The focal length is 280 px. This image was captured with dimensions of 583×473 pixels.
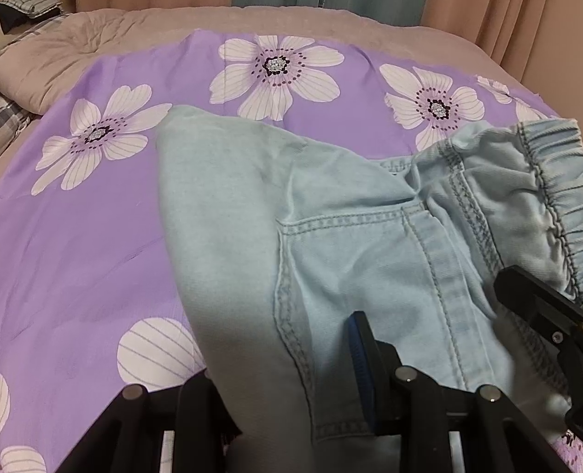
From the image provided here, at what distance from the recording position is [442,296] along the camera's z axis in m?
0.109

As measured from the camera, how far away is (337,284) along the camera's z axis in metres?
0.119

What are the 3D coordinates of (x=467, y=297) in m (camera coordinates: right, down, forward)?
(0.079, 0.027, 0.108)

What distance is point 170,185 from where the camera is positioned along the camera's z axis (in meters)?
0.097

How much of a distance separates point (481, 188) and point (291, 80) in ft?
1.263

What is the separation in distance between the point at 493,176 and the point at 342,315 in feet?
0.344

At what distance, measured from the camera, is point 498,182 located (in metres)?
0.114

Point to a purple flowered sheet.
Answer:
(62, 247)

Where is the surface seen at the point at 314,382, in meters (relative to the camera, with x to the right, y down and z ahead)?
(0.008, 0.054, 0.095)

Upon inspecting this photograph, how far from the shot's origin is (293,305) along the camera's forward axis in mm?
98

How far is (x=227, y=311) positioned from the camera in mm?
79

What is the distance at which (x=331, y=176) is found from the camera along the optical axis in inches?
5.47

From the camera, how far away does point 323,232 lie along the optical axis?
0.419ft

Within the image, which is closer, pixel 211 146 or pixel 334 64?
pixel 211 146

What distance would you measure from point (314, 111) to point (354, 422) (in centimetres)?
39.1

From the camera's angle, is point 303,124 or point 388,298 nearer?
point 388,298

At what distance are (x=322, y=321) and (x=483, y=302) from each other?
78mm

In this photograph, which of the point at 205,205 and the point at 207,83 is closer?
the point at 205,205
